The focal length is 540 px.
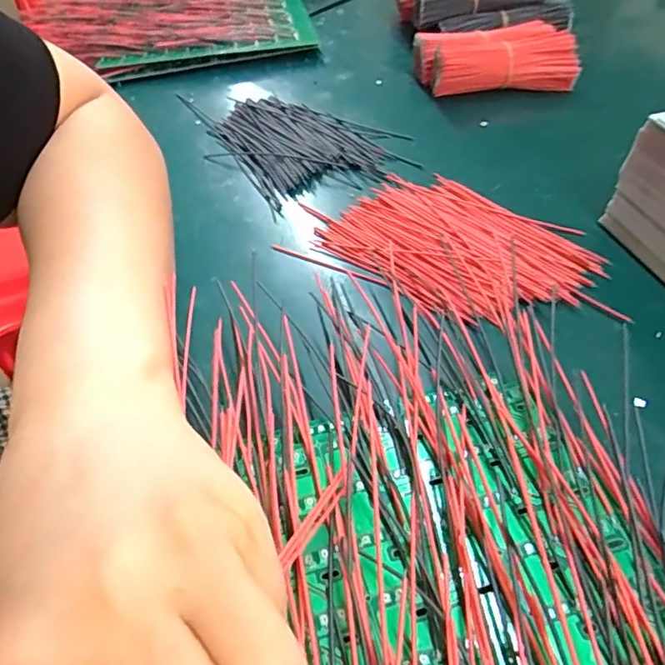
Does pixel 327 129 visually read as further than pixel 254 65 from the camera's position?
No

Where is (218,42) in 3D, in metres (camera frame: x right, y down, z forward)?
(-0.107, -0.273, 0.506)

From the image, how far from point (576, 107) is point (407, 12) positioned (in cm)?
20.8

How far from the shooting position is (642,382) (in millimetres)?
256

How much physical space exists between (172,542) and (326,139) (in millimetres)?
353

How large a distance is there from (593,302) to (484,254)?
64 millimetres

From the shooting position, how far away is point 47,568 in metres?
0.110

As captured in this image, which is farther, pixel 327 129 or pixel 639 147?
pixel 327 129

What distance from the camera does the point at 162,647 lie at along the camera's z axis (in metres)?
0.107

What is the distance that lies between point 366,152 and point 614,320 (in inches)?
8.55

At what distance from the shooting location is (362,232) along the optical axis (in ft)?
1.106

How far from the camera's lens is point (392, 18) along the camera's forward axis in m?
0.588

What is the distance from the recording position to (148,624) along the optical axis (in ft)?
0.352

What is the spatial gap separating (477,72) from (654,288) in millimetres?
246

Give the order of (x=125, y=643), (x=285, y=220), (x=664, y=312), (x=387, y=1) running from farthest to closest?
1. (x=387, y=1)
2. (x=285, y=220)
3. (x=664, y=312)
4. (x=125, y=643)

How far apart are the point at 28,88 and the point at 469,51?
0.336 m

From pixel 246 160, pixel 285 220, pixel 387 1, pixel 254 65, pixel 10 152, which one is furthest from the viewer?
pixel 387 1

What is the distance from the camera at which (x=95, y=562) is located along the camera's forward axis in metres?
0.110

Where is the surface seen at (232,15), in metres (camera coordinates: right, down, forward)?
(-0.104, -0.332, 0.561)

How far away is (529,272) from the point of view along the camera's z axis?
30.3 centimetres

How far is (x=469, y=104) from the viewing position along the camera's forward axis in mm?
453

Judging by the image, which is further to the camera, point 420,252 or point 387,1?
point 387,1

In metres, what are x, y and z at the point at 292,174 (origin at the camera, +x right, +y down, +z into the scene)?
(-0.029, -0.112, 0.381)
